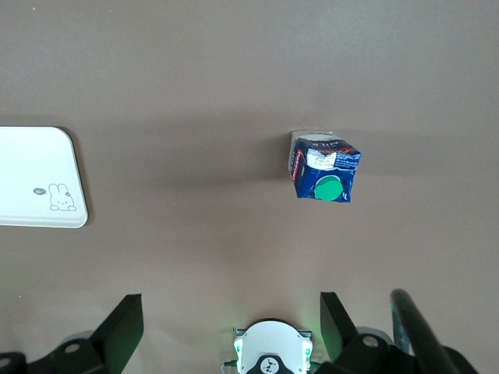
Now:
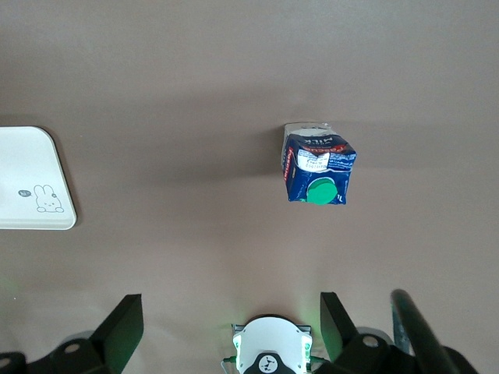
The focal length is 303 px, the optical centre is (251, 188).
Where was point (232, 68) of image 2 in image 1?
[245, 78]
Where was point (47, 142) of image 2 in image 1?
[65, 142]
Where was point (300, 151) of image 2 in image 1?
[309, 150]
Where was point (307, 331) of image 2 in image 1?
[308, 337]
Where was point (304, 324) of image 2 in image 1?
[305, 329]
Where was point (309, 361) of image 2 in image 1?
[309, 366]
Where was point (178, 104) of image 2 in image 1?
[193, 110]
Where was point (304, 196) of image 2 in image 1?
[312, 193]
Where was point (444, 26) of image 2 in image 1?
[440, 45]
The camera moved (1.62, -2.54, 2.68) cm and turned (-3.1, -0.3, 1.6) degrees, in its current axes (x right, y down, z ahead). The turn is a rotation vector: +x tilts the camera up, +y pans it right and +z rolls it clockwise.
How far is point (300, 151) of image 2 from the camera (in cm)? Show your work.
Same point in image 1: (309, 150)
Lens distortion: small
With the camera's turn undone = (309, 150) rotated by (3.1, 0.3, -1.6) degrees = (310, 132)
Parallax in y = 132 - 151 = -19 px
Pixels from centre = 132 - 188 = -56 px
Depth = (focal length × move down - pixels from centre × move ahead) / parallax = (303 × (-2.54) - (-56) × 2.68) / (-19) = (-769.62 - (-150.08)) / (-19) = -619.54 / (-19) = 32.6 cm
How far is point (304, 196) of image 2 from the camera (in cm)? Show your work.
Same point in image 1: (312, 193)
Lens distortion: small
With the camera's turn undone = (312, 193) rotated by (3.1, 0.3, -1.6) degrees = (314, 175)
Parallax in y = 175 - 196 = -21 px
Pixels from centre = 175 - 188 = -13 px
Depth = (focal length × move down - pixels from centre × move ahead) / parallax = (303 × (-2.54) - (-13) × 2.68) / (-21) = (-769.62 - (-34.84)) / (-21) = -734.78 / (-21) = 35.0 cm
